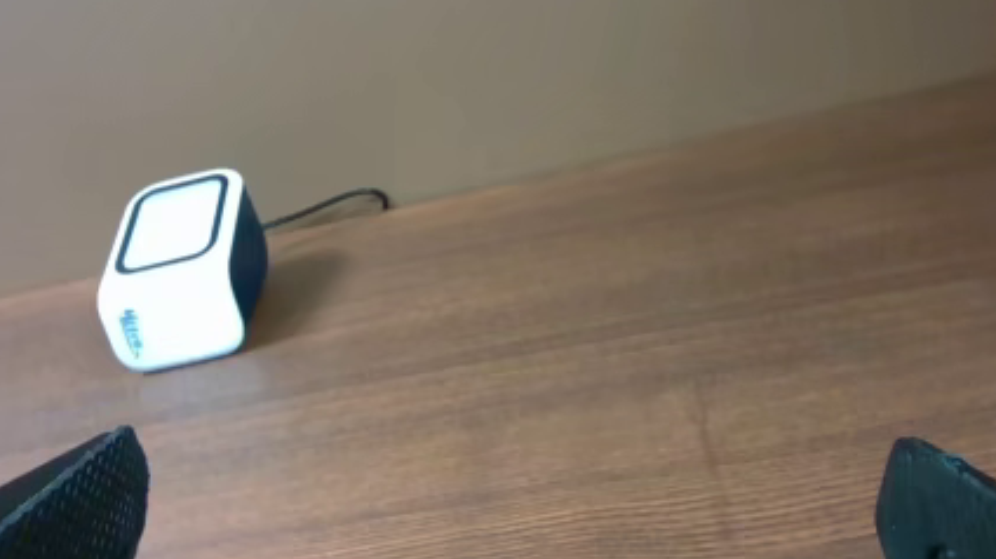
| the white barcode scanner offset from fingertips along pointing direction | 34.8 cm |
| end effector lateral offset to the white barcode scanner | left 21.0 cm |
